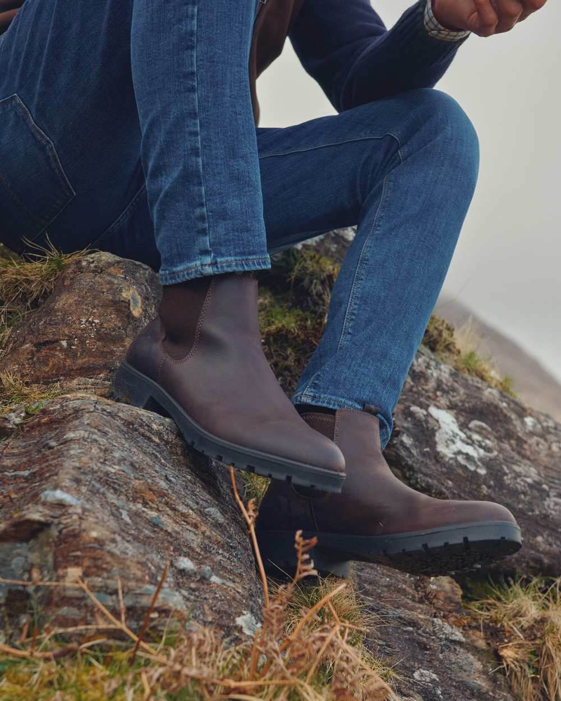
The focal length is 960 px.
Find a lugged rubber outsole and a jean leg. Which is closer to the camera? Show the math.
Lugged rubber outsole: at (396, 550), depth ≈ 106.5 cm
Jean leg: at (391, 241), depth ≈ 123.8 cm
Depths: 106.5 < 123.8
Closer: lugged rubber outsole
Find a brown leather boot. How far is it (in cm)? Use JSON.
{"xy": [378, 513], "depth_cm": 108.0}
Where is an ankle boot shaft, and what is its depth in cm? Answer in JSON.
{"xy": [197, 303], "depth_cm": 106.9}
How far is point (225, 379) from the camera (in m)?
1.048
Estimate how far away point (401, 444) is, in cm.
157.2
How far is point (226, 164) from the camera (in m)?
1.042
